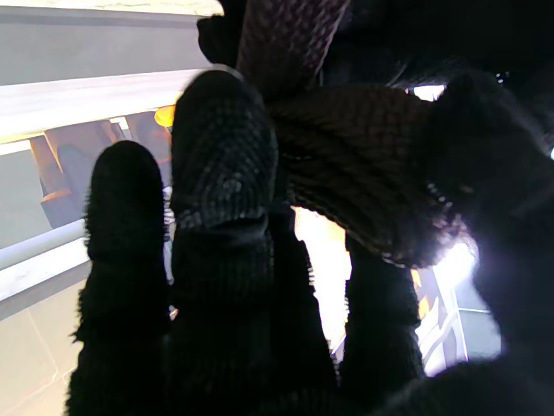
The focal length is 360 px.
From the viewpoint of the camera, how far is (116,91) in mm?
458

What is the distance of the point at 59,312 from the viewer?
373 millimetres

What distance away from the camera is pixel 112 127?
445 millimetres

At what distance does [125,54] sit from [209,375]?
1.654 ft

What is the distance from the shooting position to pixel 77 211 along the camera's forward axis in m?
0.402

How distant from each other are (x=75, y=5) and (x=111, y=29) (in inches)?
2.16

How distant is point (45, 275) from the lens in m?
0.369

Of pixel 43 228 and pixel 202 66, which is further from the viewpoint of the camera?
pixel 202 66

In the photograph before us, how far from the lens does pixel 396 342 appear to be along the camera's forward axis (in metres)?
0.111

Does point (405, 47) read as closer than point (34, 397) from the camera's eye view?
Yes

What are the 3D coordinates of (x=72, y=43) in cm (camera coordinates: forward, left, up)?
(42.7, 24.3, 19.6)

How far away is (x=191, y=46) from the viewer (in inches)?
22.02

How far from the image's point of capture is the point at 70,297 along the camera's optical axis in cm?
38.2

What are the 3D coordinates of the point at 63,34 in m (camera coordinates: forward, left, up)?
(0.421, 0.250, 0.204)

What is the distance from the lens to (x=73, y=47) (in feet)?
1.404

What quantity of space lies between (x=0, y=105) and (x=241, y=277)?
1.365 ft

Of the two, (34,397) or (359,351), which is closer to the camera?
(359,351)

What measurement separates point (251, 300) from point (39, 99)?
1.401 feet

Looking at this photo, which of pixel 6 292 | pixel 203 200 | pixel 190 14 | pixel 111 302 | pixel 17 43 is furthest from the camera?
pixel 190 14

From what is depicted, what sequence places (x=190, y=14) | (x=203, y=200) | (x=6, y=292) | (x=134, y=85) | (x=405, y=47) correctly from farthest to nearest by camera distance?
(x=190, y=14) > (x=134, y=85) > (x=6, y=292) > (x=405, y=47) > (x=203, y=200)

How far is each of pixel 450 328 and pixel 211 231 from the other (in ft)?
4.294

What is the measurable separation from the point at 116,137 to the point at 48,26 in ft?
0.463

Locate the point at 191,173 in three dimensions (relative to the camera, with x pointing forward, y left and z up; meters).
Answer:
(0.064, 0.015, 0.006)
